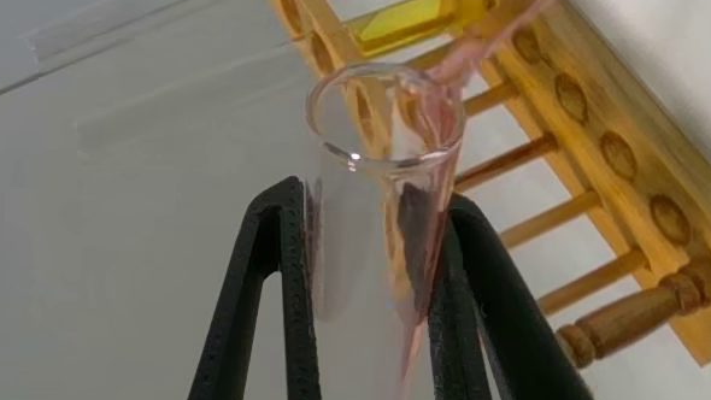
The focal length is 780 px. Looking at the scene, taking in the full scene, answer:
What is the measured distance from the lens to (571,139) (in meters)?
0.31

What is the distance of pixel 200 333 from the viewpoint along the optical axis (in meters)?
0.47

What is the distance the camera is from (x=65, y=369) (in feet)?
1.50

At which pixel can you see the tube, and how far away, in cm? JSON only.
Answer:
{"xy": [382, 206], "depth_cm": 10.8}

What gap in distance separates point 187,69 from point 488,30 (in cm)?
29.5

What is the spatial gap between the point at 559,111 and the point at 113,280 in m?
0.30

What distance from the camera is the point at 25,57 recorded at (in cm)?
56.4

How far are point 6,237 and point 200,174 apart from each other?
135 millimetres

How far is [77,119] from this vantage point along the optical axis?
540 mm

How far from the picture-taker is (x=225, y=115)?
539 millimetres

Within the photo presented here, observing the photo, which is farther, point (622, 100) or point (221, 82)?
point (221, 82)

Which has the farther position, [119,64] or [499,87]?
[119,64]

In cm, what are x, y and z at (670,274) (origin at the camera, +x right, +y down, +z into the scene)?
(11.3, 2.7, 28.6)

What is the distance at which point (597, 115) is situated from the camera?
0.29m

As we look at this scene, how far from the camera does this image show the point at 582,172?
31.3cm

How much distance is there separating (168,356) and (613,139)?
0.29 meters

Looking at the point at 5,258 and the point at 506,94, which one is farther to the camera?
the point at 5,258

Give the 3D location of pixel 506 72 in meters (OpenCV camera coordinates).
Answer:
(0.062, -0.053, 0.333)
